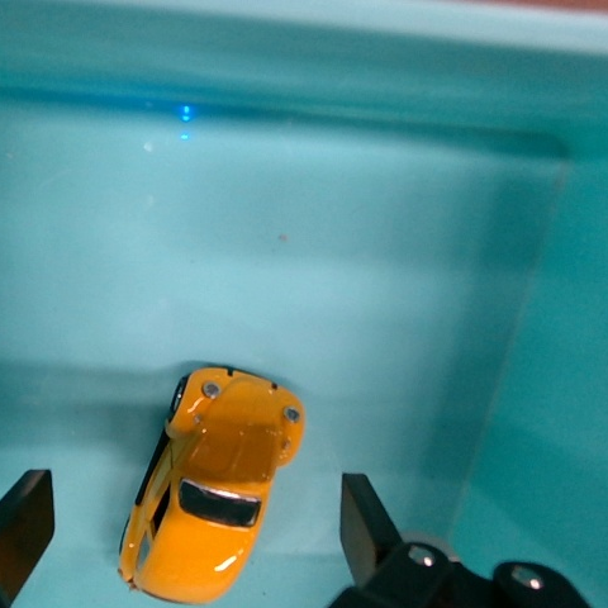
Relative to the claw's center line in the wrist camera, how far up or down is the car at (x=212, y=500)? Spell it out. down: six millimetres
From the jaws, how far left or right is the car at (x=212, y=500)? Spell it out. right: four millimetres
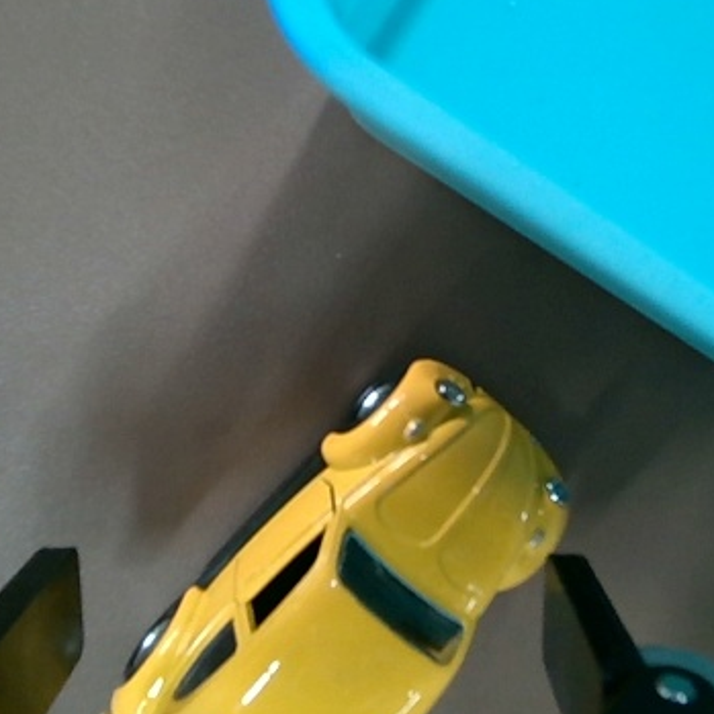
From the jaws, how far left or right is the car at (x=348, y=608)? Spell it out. right: seven millimetres
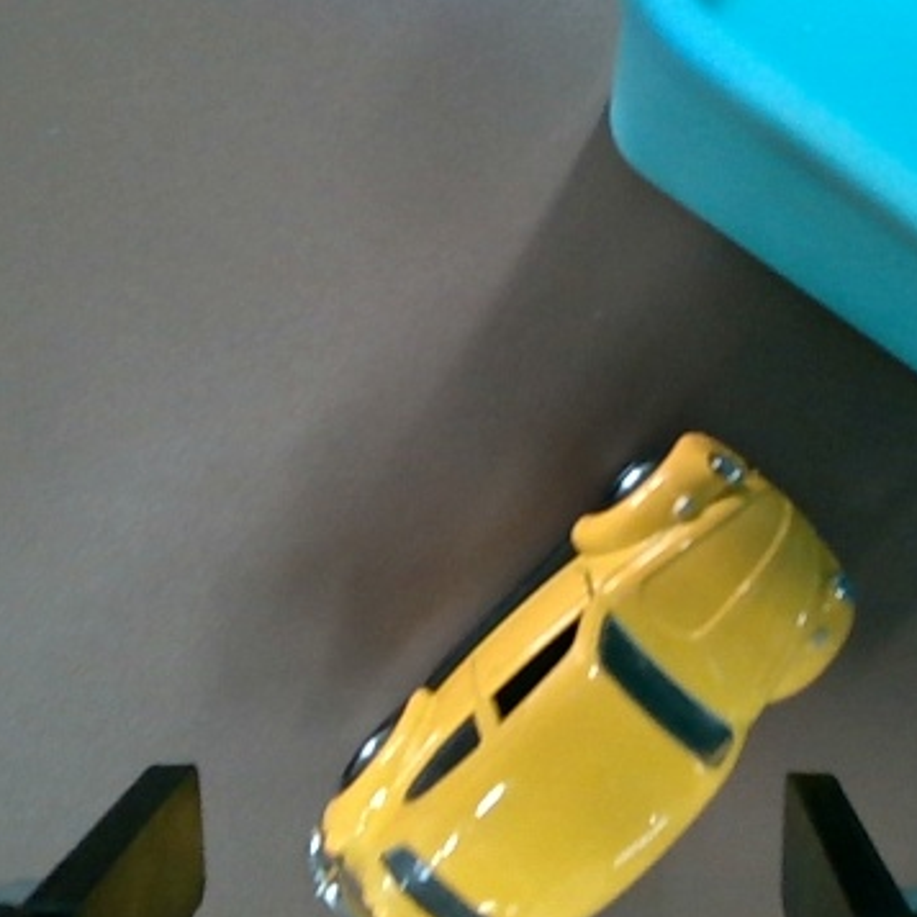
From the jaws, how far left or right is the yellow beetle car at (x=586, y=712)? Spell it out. right: fourteen millimetres
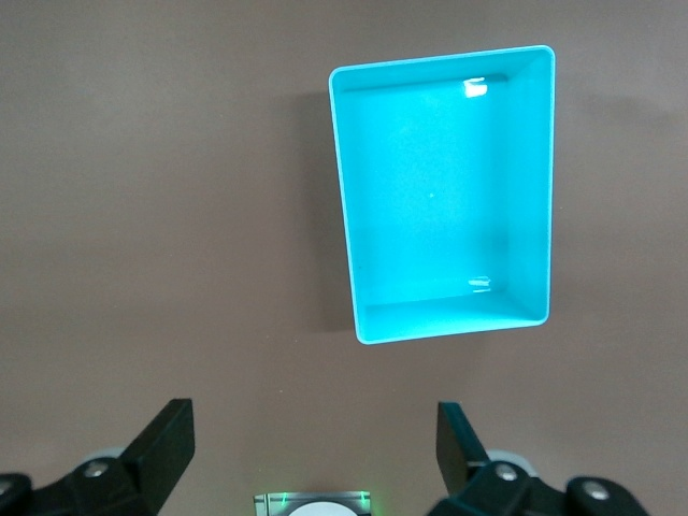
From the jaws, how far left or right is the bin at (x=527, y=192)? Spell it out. right: two hundred thirty-nine millimetres
